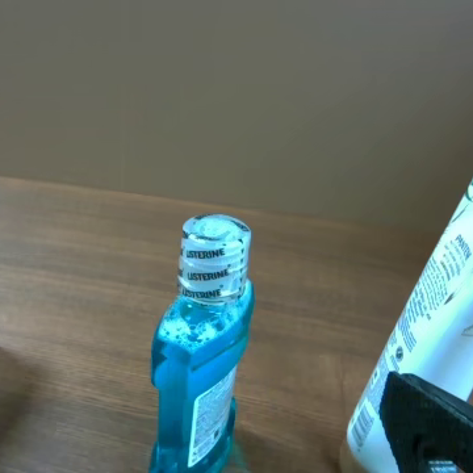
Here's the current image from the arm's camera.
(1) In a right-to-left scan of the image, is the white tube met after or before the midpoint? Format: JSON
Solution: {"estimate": "before"}
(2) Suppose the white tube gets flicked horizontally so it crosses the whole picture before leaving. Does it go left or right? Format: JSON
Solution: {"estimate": "left"}
